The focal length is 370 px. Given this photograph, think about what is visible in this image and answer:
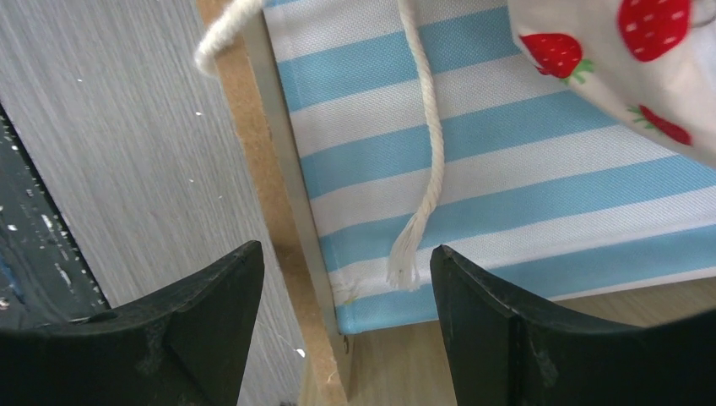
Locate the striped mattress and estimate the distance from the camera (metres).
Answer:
(523, 169), 0.168 metres

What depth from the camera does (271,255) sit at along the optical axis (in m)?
0.290

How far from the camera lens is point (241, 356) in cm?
12.2

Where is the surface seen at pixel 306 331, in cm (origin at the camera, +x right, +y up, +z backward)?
(-2.1, -5.6, -16.5)

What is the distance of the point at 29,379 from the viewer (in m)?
0.046

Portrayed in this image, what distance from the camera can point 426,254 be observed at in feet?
0.590

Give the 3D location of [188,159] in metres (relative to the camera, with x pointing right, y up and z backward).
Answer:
(-0.117, 0.034, -0.259)

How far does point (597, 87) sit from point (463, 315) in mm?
77

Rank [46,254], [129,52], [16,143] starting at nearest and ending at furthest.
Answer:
[129,52] → [16,143] → [46,254]

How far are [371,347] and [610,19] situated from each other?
0.186 m

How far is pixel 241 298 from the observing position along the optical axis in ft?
0.397

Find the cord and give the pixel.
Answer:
(436,152)

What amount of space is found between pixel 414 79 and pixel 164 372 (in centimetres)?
13.5

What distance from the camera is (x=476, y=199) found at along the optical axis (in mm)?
173

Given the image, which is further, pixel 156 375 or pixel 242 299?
pixel 242 299

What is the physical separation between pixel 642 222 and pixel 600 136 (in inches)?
1.96

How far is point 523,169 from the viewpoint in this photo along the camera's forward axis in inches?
6.63

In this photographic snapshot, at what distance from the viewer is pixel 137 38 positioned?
0.227 m

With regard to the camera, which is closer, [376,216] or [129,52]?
[376,216]
